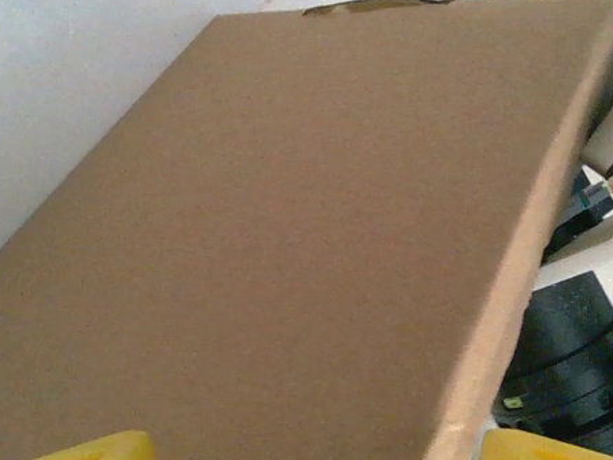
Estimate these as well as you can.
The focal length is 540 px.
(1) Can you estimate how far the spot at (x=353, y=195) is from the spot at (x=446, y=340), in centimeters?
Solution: 4.6
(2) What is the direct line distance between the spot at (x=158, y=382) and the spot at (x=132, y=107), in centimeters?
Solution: 12.7
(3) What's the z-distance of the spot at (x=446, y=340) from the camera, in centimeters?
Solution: 9.7
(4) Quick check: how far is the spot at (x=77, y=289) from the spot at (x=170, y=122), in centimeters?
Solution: 6.9
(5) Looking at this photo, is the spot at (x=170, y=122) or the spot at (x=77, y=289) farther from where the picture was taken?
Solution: spot at (x=170, y=122)
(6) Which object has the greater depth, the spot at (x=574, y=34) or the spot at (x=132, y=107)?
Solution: spot at (x=132, y=107)
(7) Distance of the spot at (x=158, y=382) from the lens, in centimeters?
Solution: 11.6
